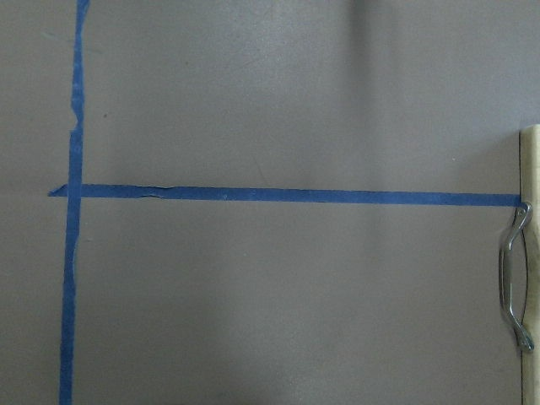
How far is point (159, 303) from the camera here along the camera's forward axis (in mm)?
299

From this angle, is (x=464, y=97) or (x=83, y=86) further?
(x=464, y=97)

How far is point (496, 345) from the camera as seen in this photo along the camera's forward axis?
31.6cm

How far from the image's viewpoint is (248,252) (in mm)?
305

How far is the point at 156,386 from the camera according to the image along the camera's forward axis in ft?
0.97

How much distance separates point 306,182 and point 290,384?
158 millimetres

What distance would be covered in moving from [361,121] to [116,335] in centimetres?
25.3

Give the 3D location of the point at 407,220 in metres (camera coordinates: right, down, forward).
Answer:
(0.110, 0.016, 0.314)

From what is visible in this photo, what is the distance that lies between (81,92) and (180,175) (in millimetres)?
98

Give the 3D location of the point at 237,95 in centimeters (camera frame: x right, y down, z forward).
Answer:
(-2.6, -8.3, 30.8)

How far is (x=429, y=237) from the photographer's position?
0.32 m

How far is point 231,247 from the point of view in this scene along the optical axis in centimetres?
30.4

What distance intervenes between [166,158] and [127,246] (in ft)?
0.24

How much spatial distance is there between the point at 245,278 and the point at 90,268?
117 millimetres

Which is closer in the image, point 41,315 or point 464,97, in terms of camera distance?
point 41,315

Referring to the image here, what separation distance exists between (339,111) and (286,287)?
146 millimetres

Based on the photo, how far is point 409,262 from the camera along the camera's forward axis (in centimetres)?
31.4

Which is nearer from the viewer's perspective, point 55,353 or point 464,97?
point 55,353

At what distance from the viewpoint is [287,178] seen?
1.012 ft

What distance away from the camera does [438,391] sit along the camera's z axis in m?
0.31

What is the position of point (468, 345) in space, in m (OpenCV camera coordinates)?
(0.160, 0.117, 0.315)
